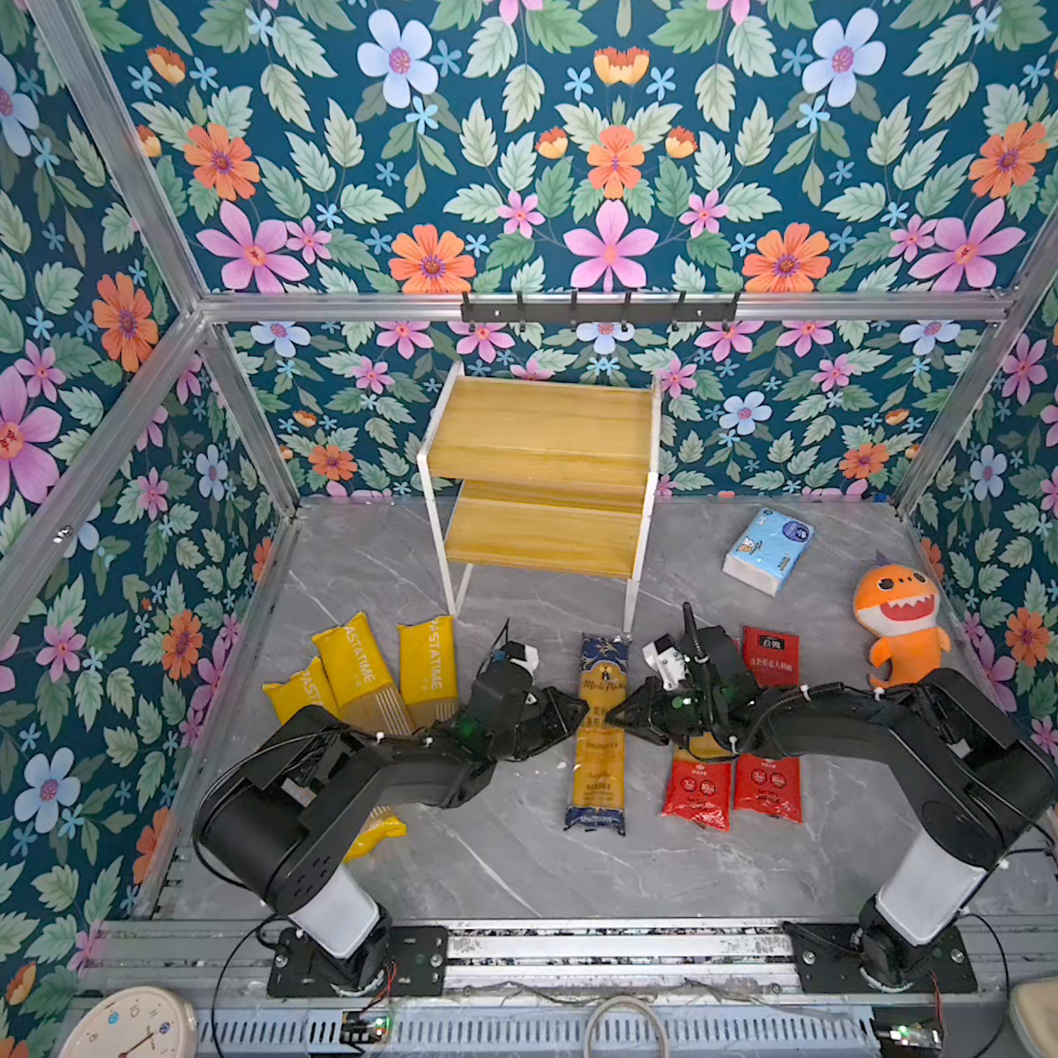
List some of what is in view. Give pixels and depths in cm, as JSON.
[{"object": "aluminium base rail", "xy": [494, 962], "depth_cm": 76.9}, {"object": "blue tissue pack", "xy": [771, 547], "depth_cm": 108.8}, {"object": "black hook rail", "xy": [519, 311], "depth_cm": 93.4}]
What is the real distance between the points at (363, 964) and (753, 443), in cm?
97.2
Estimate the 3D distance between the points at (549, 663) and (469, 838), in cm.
28.0
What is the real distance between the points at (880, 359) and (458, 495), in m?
0.710
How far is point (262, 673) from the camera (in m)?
1.017
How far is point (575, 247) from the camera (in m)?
0.891
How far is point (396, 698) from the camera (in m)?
0.946
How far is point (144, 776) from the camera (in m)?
0.866
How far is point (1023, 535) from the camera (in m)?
0.960
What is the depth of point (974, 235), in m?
0.883
